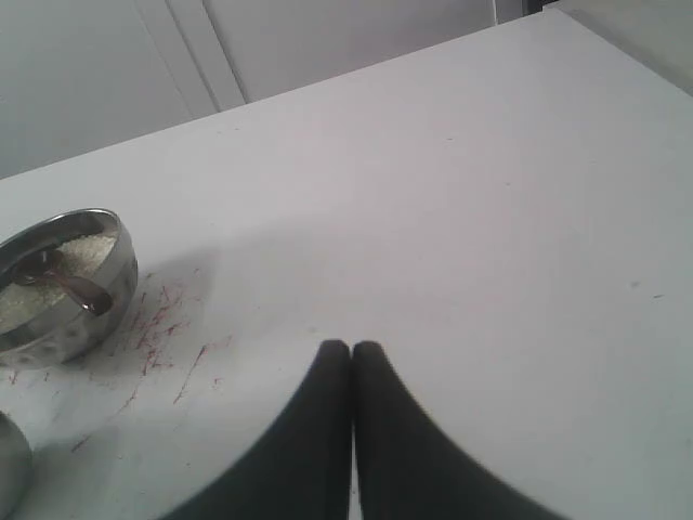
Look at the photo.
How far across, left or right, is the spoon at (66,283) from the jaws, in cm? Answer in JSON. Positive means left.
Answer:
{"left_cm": 18.5}
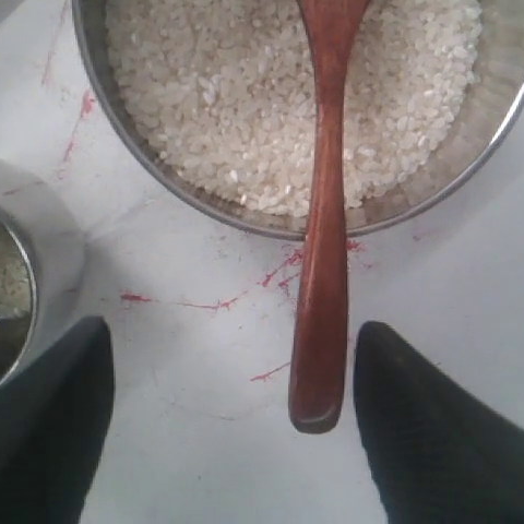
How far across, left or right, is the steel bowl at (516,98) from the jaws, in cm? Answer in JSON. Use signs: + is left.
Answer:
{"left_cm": -7.9}
